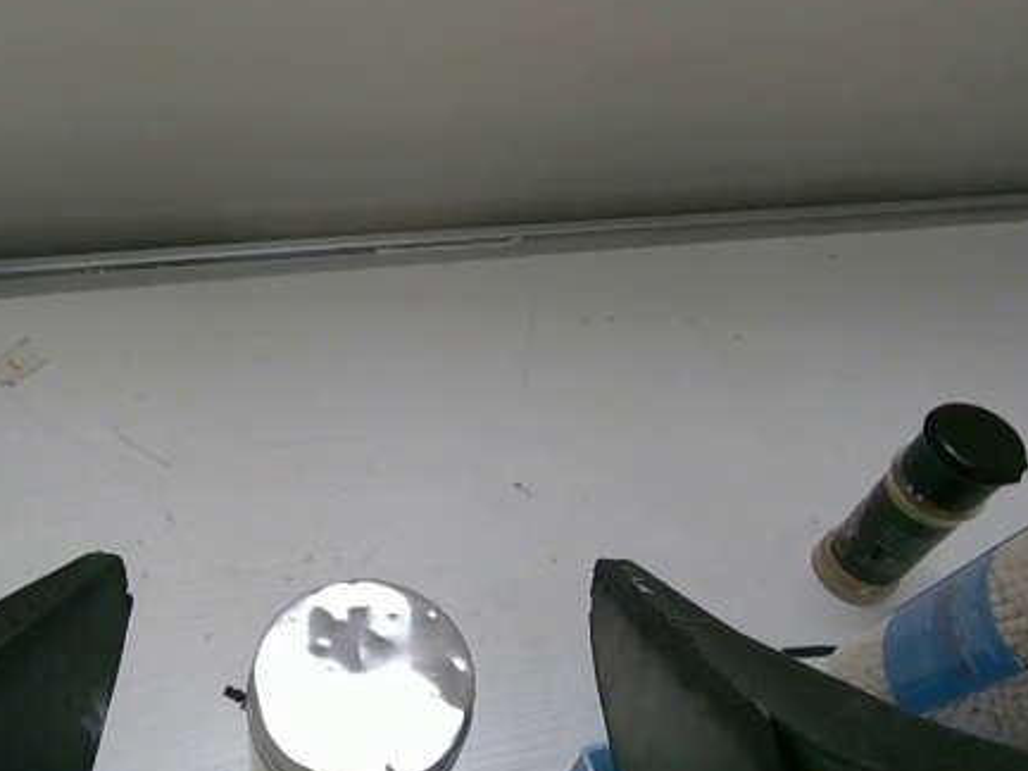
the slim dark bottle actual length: 11.0 centimeters
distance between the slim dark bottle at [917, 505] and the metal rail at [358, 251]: 33.7 centimeters
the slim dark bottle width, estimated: 3.6 centimeters
